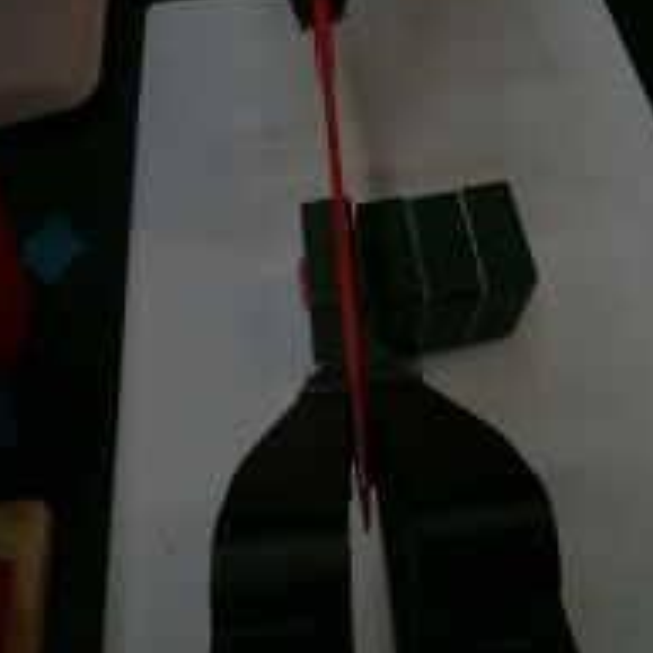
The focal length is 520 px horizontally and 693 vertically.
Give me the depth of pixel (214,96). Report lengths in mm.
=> About 285 mm
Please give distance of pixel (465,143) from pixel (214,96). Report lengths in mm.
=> About 138 mm
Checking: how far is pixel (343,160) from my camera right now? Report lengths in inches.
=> About 10.5 in
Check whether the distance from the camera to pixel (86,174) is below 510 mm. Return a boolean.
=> True
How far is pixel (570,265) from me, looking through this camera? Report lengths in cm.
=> About 24.3 cm
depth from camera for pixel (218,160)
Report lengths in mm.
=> About 270 mm
